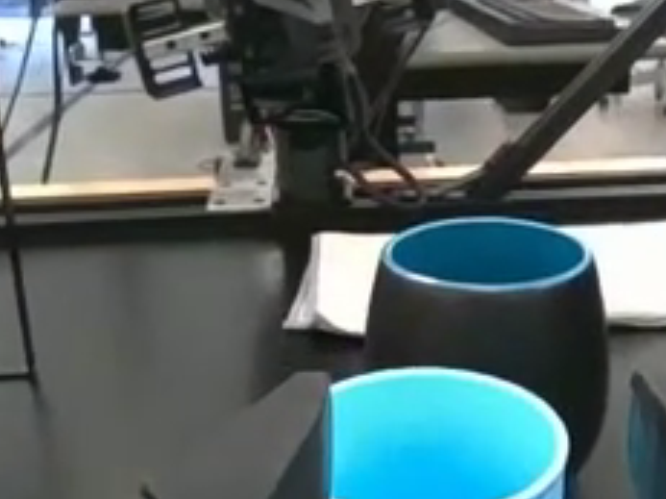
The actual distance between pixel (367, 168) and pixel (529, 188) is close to 14.1 cm.
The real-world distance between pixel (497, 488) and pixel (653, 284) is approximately 32.3 cm.
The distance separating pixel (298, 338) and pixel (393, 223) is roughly 20.7 cm.
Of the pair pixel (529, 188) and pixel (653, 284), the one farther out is pixel (529, 188).
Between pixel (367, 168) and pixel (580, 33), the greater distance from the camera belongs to pixel (580, 33).
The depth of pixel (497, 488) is 31.1 cm.
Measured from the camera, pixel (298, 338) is 56.8 cm away.
